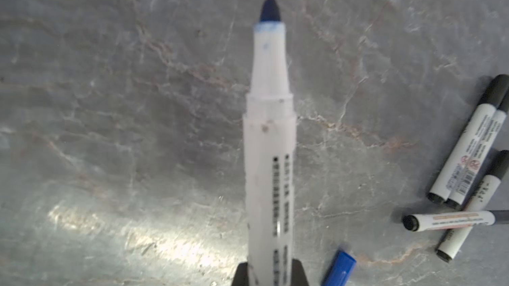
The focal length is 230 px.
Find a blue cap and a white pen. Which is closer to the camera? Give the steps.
Blue cap: at (344, 264), depth ≈ 18.4 cm
White pen: at (269, 118), depth ≈ 5.3 cm
Depths: 5.3 < 18.4
Closer to the camera: white pen
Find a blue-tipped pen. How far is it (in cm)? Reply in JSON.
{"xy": [269, 8], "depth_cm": 5.2}
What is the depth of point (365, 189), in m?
0.19
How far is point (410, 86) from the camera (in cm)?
18.8
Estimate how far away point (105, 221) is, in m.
0.12
